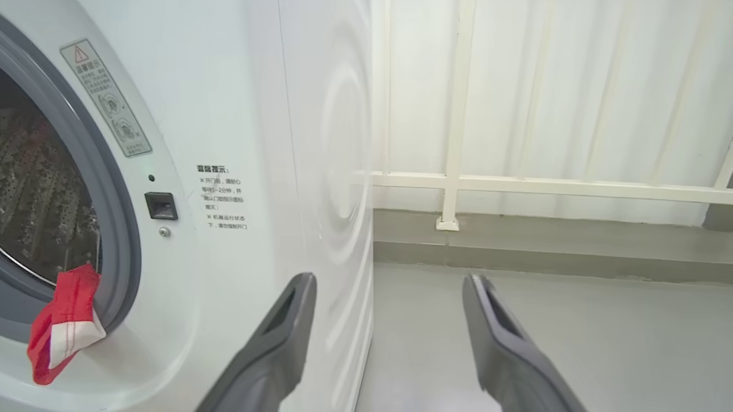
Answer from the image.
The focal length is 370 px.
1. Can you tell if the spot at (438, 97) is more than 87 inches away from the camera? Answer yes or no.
no
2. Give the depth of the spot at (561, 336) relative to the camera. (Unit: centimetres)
The depth is 76.1 centimetres.
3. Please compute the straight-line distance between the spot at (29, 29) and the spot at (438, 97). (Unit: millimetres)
It's about 867 millimetres.
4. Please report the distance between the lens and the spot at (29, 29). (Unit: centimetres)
It's about 24.1 centimetres away.
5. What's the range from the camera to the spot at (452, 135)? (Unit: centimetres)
I'd say 95.8 centimetres.
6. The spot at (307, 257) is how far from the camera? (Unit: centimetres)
Maybe 31.5 centimetres.
